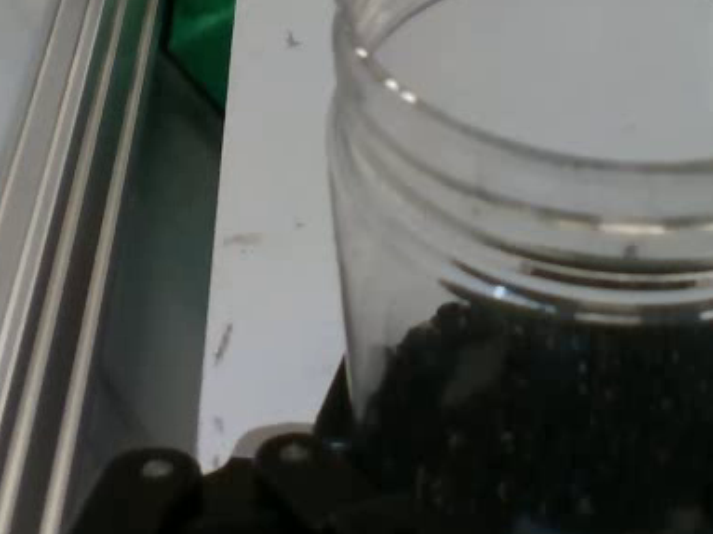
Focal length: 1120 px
Which one is less deep in the scene, pixel (58,514) or pixel (334,276)?
Pixel (334,276).
Judging from the image, how far is pixel (334,276) from pixel (58,514)? Answer in mm. Say it as you would aloud.
One hundred ninety-five millimetres.
How far away does pixel (121,497) sit from the point where this was shot? Answer in mm. Say it as you would aloud.
One hundred thirty-two millimetres.
Is the gap between the camera and pixel (295,190) smaller than 200 millimetres?
No.
